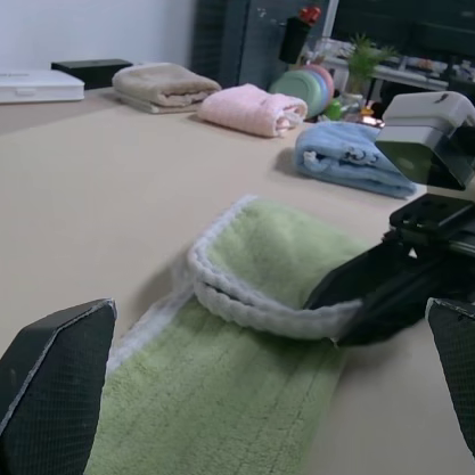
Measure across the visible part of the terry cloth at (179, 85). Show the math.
Physical span ≈ 17.8 cm
Edges: (113, 82), (220, 87)
Span in the image = √((220 - 113)² + (87 - 82)²) = 107 px
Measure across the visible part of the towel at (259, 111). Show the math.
Physical span ≈ 16.0 cm
Edges: (208, 97), (300, 123)
Span in the image = √((300 - 208)² + (123 - 97)²) = 96 px
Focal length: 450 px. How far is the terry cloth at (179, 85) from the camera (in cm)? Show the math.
Depth = focal length × physical span / span in the image = 450 × 17.8 / 107 = 74.9 cm
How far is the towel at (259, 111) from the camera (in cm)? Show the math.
Depth = focal length × physical span / span in the image = 450 × 16.0 / 96 = 75.0 cm
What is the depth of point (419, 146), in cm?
20.6
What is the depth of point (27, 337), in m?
0.073
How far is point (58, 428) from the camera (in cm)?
7.1
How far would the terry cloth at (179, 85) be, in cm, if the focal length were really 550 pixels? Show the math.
Depth = focal length × physical span / span in the image = 550 × 17.8 / 107 = 91.5 cm
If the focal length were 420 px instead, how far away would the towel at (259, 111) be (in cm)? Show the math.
Depth = focal length × physical span / span in the image = 420 × 16.0 / 96 = 70.0 cm
